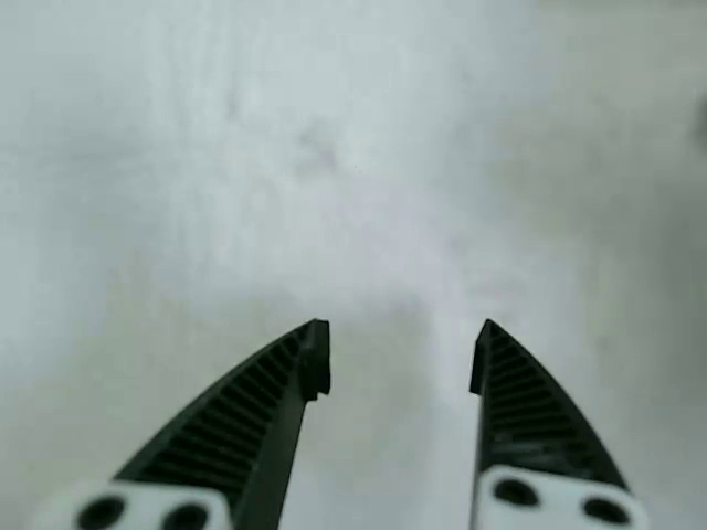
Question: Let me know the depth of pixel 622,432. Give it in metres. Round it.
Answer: Roughly 0.14 m

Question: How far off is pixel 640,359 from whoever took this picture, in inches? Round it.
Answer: Roughly 6 in

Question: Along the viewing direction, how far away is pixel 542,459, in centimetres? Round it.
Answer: Roughly 8 cm

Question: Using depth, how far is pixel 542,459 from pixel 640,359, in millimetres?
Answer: Roughly 77 mm

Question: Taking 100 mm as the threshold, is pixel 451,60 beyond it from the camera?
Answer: Yep

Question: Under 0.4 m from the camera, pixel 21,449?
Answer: Yep

